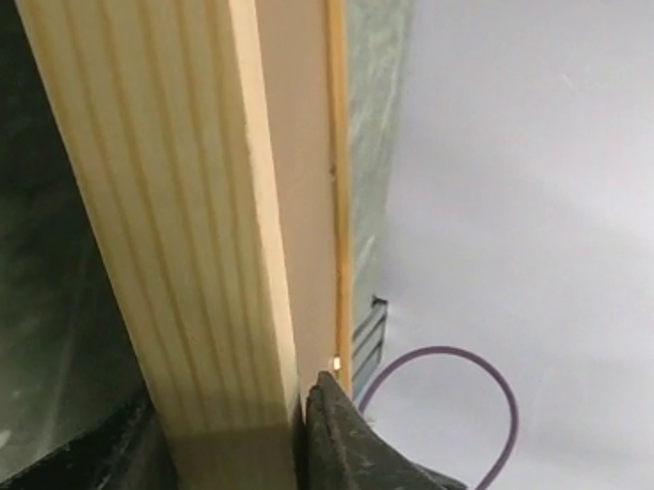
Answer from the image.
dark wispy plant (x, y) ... no dark wispy plant visible
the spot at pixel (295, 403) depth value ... 11.7cm
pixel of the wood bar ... (183, 181)
